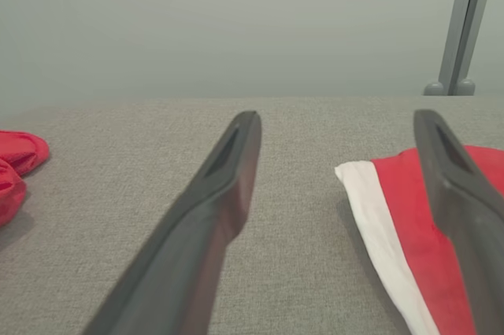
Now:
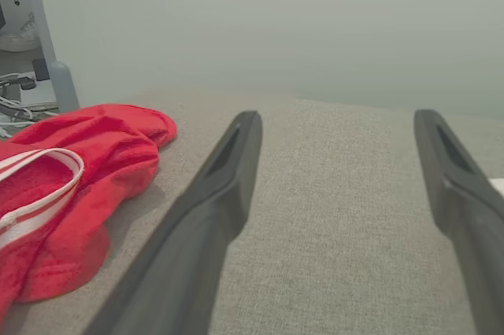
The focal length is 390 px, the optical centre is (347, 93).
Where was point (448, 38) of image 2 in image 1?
[345, 21]
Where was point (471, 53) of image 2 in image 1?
[369, 33]
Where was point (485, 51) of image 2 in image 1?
[382, 29]
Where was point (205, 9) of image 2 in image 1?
[89, 13]
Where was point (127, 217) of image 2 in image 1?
out of view
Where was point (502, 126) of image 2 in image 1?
[387, 102]
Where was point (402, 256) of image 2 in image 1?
[273, 244]
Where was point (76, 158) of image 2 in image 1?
out of view
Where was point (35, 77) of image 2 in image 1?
out of view
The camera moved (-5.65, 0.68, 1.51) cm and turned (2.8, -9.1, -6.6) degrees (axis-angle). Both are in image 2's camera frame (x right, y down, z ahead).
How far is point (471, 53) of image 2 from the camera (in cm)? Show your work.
Match in image 1: (369, 33)
Lens distortion: small
Without the rotation = (369, 33) rotated by (-2.8, 9.1, 6.6) degrees = (438, 58)
Disparity in x = 438 - 471 = -33 px
Pixels from centre = 438 - 347 = 91 px
Depth = (focal length · move right - pixels from centre · move ahead) / disparity = (390 · (-5.65) - 91 · 1.51) / (-33) = (-2203.5 - 137.41) / (-33) = -2340.91 / (-33) = 70.9 cm
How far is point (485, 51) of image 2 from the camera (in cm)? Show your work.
Match in image 1: (382, 29)
Lens distortion: small
Without the rotation = (382, 29) rotated by (-2.8, 9.1, 6.6) degrees = (452, 55)
Disparity in x = 452 - 485 = -33 px
Pixels from centre = 452 - 347 = 105 px
Depth = (focal length · move right - pixels from centre · move ahead) / disparity = (390 · (-5.65) - 105 · 1.51) / (-33) = (-2203.5 - 158.55) / (-33) = -2362.05 / (-33) = 71.6 cm
